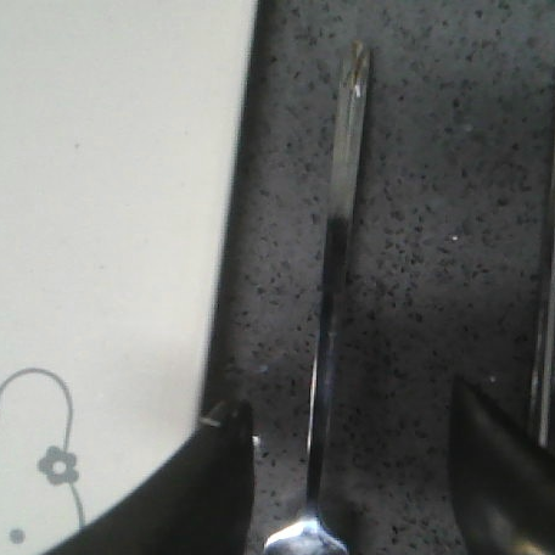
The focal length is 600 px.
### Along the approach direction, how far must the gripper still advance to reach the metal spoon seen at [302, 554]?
4.0 centimeters.

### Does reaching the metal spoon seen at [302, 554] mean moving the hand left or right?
Left.

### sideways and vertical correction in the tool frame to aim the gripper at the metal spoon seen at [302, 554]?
1.5 centimeters to the left, 6.8 centimeters down.

